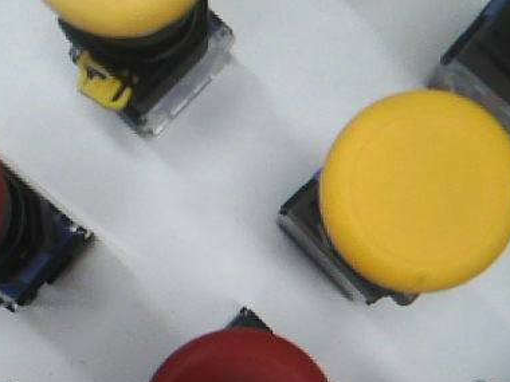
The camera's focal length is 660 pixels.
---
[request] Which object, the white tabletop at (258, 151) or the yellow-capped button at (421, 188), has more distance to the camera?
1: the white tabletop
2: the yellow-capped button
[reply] 1: the white tabletop
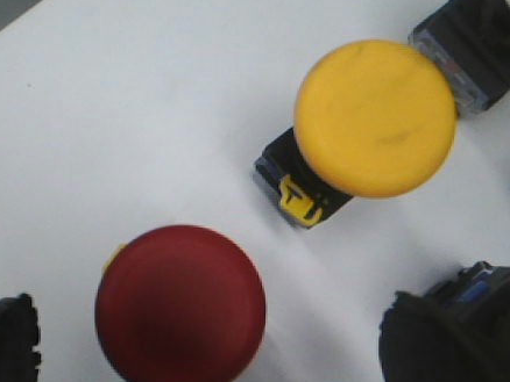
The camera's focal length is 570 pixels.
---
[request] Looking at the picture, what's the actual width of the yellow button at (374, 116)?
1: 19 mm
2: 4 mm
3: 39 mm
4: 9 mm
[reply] 3: 39 mm
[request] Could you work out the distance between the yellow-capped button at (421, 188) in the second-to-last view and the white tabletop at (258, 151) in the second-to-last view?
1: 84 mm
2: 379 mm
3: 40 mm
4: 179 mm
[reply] 1: 84 mm
